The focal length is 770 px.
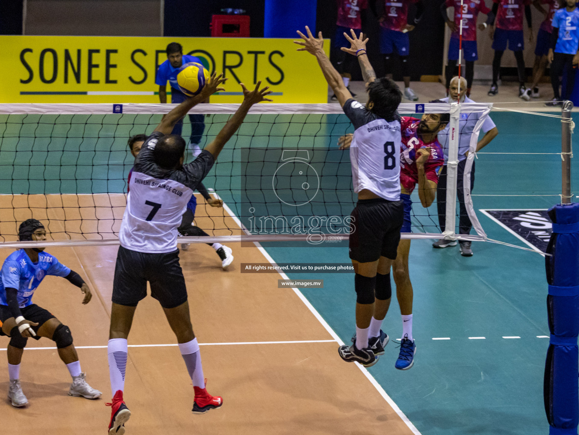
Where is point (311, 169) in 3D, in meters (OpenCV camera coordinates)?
(0.38, -0.83, 13.21)

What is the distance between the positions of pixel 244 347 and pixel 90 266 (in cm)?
270

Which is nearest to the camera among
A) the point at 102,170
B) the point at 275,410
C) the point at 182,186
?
the point at 182,186

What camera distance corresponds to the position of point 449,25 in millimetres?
17454

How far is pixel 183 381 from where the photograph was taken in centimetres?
670

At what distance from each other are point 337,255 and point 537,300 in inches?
99.1

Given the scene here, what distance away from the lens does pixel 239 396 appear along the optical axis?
6.47 metres

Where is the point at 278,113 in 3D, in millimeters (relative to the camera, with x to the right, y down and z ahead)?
(-88, -867, 6408)

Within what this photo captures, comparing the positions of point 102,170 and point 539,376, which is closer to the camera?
point 539,376

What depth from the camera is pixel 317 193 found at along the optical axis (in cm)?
1203

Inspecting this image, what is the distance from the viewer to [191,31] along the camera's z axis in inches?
765

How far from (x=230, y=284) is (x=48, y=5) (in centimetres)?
1285

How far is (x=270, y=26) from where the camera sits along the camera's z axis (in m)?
16.5

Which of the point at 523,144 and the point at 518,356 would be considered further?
the point at 523,144

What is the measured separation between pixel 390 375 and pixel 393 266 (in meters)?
1.14

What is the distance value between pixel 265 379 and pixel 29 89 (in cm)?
1089

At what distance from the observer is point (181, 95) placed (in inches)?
482

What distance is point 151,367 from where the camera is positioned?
692cm

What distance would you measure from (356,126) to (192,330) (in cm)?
189

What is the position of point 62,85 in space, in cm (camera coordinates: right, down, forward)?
(-461, -268, 1567)

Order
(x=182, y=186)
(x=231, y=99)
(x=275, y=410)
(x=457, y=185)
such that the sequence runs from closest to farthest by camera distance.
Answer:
1. (x=182, y=186)
2. (x=275, y=410)
3. (x=457, y=185)
4. (x=231, y=99)

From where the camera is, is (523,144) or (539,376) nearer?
(539,376)

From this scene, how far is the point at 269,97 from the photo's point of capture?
1574cm
